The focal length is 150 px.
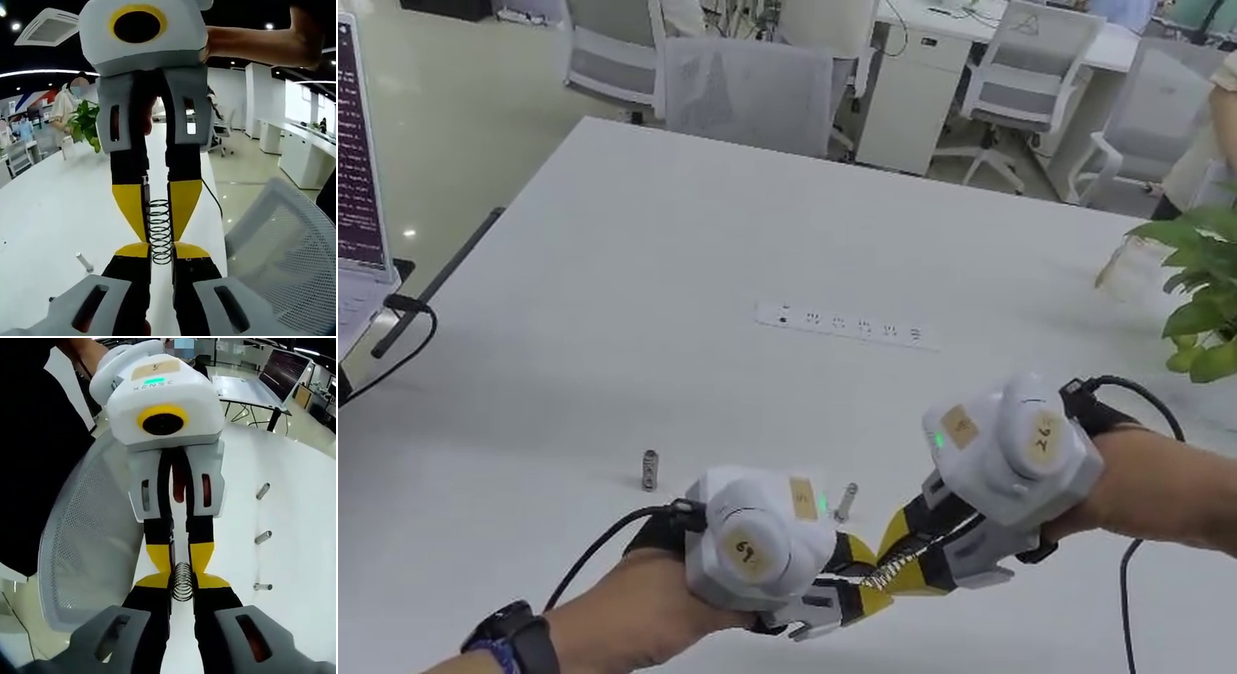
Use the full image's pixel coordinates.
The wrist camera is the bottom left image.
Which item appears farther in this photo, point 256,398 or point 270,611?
point 256,398

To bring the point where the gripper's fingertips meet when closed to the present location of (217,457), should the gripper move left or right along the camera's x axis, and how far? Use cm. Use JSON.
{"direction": "right", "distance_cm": 2.5}

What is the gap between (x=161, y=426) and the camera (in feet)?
0.242

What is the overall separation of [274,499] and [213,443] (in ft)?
1.061

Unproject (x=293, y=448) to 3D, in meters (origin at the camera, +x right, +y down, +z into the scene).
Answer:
(0.501, -0.239, 0.405)

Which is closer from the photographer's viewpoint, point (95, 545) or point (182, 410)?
point (182, 410)

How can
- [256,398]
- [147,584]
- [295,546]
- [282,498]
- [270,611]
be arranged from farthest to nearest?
[256,398] → [282,498] → [295,546] → [270,611] → [147,584]

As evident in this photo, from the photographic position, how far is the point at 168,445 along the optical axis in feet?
0.364

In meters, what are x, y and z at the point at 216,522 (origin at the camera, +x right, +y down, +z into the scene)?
(0.106, 0.036, 0.311)

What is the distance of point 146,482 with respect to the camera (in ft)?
0.409

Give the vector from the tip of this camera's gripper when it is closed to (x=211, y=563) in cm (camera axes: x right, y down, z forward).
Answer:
(7.2, 5.0, 14.9)

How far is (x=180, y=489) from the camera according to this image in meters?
0.146

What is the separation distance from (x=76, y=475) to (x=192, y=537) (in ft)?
0.768

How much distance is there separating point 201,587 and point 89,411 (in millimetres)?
2649

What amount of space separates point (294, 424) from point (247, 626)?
10.925 feet

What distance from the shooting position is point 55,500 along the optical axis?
0.652ft

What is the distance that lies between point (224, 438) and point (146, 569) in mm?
464

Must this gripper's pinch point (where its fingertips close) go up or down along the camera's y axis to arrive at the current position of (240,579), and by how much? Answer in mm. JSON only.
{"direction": "down", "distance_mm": 83}

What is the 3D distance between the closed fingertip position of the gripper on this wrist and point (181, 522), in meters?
0.199

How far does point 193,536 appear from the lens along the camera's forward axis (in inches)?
4.65

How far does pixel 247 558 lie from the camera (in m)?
0.264

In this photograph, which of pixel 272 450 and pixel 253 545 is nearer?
pixel 253 545

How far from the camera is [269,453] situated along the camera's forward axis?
39.6 cm

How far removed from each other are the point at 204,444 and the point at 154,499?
0.200ft

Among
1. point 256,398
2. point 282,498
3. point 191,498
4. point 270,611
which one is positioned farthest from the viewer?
point 256,398

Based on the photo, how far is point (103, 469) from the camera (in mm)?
289

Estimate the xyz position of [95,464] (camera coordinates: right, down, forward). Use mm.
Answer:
(-146, -83, 265)
